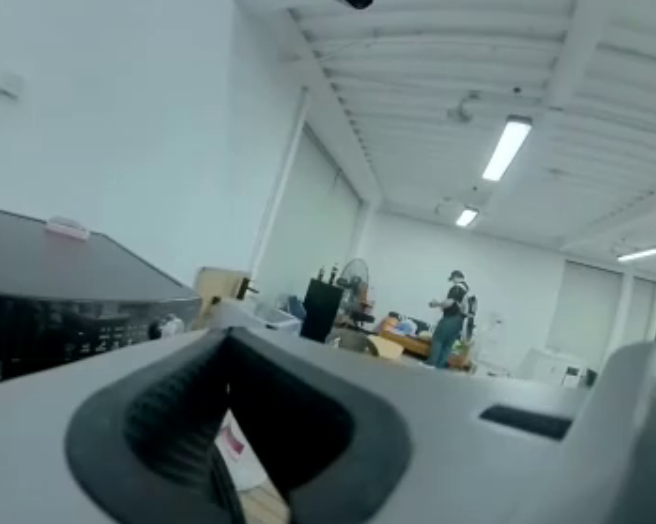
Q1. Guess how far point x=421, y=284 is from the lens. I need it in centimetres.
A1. roughly 602 cm

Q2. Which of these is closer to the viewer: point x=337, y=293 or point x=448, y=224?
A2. point x=337, y=293

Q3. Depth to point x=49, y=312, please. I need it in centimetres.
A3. roughly 26 cm

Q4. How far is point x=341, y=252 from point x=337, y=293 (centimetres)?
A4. roughly 218 cm

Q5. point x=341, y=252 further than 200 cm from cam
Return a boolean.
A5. true

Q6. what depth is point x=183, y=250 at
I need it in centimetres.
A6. roughly 146 cm

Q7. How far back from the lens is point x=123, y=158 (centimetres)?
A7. roughly 92 cm

